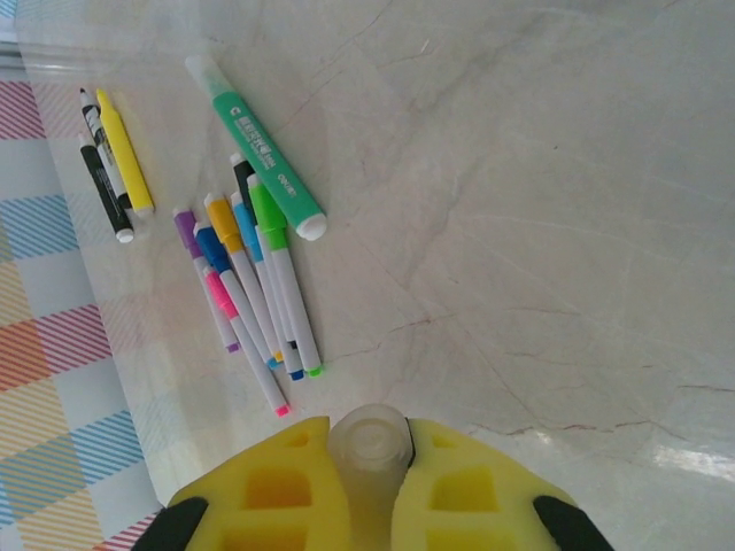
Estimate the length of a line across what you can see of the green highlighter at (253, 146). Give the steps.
Physical size ≈ 1.6 cm
Endpoints: (243, 154), (269, 136)
Apparent size = √((269 − 243)² + (154 − 136)²) = 32 px
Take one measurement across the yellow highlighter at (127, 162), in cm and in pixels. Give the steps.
Physical size ≈ 12.0 cm
Endpoints: (101, 90), (146, 215)
Apparent size = √((146 − 101)² + (215 − 90)²) = 133 px
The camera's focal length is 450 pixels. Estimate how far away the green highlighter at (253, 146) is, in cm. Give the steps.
Distance = focal length × physical size / apparent size = 450 × 1.6 / 32 = 22.5 cm
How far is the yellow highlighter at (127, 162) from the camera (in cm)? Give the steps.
Distance = focal length × physical size / apparent size = 450 × 12.0 / 133 = 40.6 cm
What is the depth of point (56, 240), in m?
0.67
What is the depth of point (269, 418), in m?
0.32
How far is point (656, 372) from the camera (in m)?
0.13
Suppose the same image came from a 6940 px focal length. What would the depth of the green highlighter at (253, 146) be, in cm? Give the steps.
Distance = focal length × physical size / apparent size = 6940 × 1.6 / 32 = 347.0 cm
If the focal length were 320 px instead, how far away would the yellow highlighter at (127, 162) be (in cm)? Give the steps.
Distance = focal length × physical size / apparent size = 320 × 12.0 / 133 = 28.9 cm
